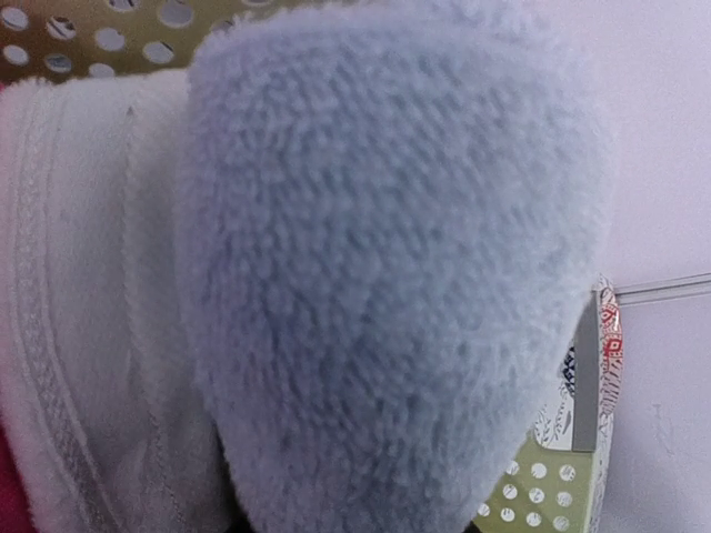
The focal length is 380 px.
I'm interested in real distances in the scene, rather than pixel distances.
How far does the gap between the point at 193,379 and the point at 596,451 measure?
0.176 metres

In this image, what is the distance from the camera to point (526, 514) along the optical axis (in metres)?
0.150

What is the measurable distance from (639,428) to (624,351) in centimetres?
14.6

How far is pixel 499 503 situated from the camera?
0.533 ft

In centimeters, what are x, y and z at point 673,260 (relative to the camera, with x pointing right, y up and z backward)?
(48.4, 0.1, -42.8)

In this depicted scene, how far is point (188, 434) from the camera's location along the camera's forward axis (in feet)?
0.192

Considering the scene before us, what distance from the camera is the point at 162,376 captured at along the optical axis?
0.186 feet

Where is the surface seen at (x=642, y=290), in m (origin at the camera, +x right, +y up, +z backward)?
(0.518, -0.052, -0.539)

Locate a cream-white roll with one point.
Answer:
(78, 289)

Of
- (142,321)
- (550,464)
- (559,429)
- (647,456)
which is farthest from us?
(647,456)

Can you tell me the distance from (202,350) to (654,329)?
74.0cm

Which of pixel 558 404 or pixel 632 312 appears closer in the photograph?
pixel 558 404

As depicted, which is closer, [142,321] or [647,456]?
[142,321]

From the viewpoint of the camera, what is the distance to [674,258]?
1.376 ft

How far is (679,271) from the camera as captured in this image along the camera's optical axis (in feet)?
1.502

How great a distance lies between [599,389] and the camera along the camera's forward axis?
0.470 feet

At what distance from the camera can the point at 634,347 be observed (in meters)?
0.544

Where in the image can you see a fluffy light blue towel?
(389, 279)

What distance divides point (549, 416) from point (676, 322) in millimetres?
435
